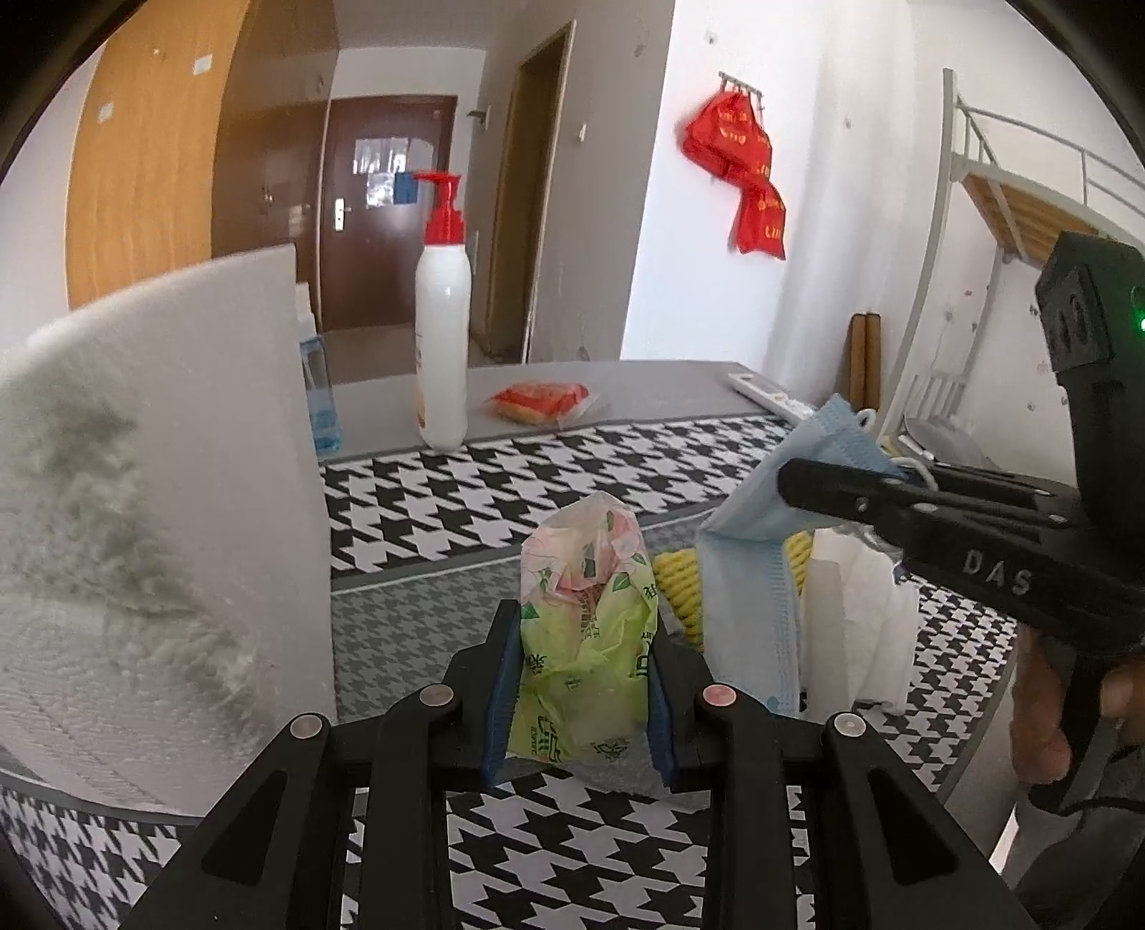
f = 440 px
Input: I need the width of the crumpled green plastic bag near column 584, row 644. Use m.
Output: 0.034 metres
